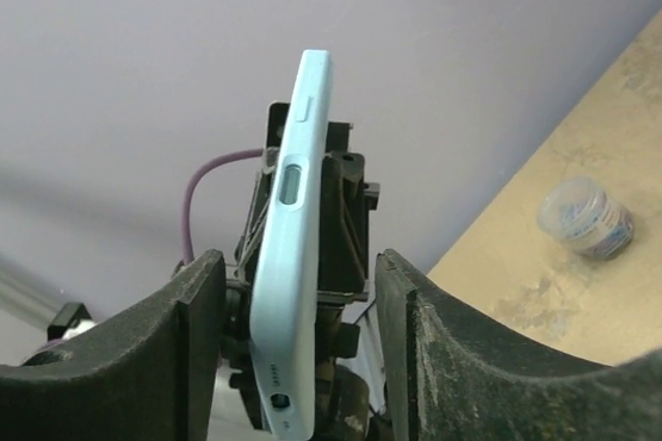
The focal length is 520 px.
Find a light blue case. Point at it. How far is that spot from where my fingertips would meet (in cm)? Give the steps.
Where the fingertips would meet: at (299, 260), depth ≈ 15.0 cm
Light blue case: at (283, 305), depth ≈ 12.8 cm
Ahead = object depth - fingertip depth = 12.8 - 15.0 = -2.2 cm
Right of the fingertips ≈ -0.4 cm
Down from the fingertips ≈ 0.9 cm
Total distance = √(ahead² + right² + down²) = √((-2.2)² + (-0.4)² + 0.9²) = 2.4 cm
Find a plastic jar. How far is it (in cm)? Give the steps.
Pixel: (585, 219)
Edge pixels: (566, 244), (608, 196)
Span in pixels = √((608 - 566)² + (244 - 196)²) = 64 px
Actual span ≈ 5.2 cm
Depth = focal length · actual span / span in pixels = 520 · 5.2 / 64 = 42.2 cm
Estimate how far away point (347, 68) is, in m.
0.627
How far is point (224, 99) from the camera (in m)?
0.635
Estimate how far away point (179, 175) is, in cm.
66.7
